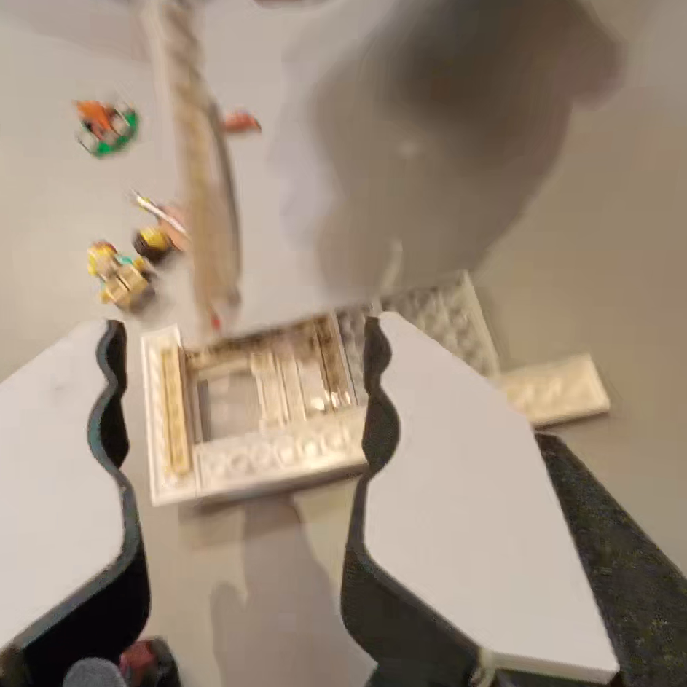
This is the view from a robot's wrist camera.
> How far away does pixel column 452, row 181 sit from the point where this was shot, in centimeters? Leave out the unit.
23.3
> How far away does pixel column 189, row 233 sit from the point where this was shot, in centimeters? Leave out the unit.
16.2
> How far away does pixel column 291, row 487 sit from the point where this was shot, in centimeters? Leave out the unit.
19.9
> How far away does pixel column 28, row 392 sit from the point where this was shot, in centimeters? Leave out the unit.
9.2
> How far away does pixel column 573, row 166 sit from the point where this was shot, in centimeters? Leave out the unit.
22.5
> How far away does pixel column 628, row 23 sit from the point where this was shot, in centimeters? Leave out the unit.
24.3
